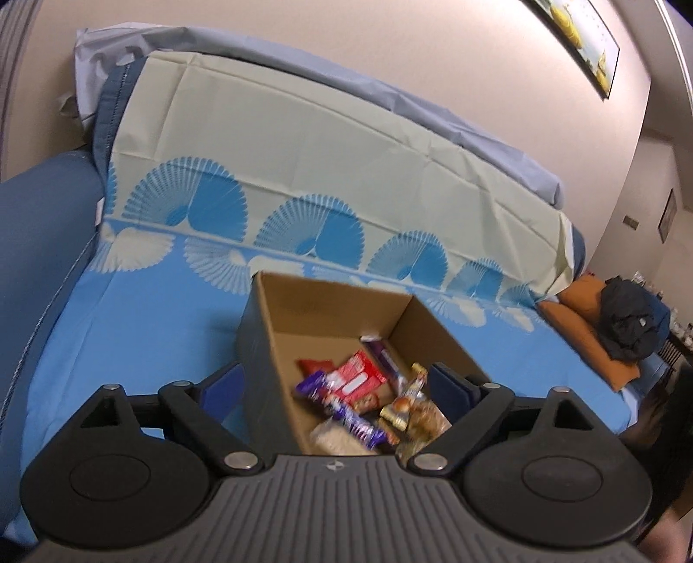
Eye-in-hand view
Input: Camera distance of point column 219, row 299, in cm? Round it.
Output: Roughly 55 centimetres.
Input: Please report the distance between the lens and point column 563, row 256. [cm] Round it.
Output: Roughly 116 centimetres.
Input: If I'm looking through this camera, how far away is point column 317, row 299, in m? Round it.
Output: Roughly 0.48 metres.
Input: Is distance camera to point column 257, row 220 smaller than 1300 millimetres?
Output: Yes.
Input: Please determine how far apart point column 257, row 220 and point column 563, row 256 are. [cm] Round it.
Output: Roughly 126 centimetres.
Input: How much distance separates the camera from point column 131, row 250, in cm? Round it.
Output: Roughly 54 centimetres.
